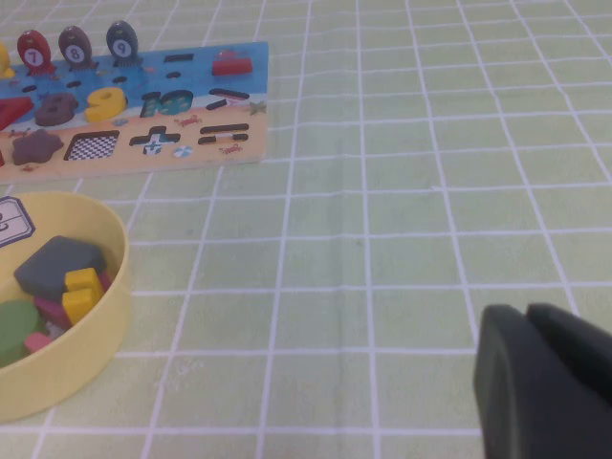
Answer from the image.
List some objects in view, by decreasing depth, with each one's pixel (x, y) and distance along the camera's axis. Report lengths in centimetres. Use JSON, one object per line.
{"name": "red puzzle piece", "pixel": [33, 50], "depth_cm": 48.7}
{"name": "red puzzle piece", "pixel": [233, 66], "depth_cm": 46.2}
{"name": "wooden puzzle board", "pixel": [173, 95], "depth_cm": 45.0}
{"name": "yellow block", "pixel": [104, 103], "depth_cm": 43.9}
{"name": "pink block", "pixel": [105, 282], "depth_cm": 28.8}
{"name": "dark gray block", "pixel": [43, 274], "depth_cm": 28.0}
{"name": "pink block", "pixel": [54, 313], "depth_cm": 27.7}
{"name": "pink block", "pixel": [36, 340], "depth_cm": 26.6}
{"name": "yellow block", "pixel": [86, 278], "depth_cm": 26.5}
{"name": "yellow block", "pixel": [76, 304], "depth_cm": 25.6}
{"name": "yellow round bowl", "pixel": [45, 378], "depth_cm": 23.2}

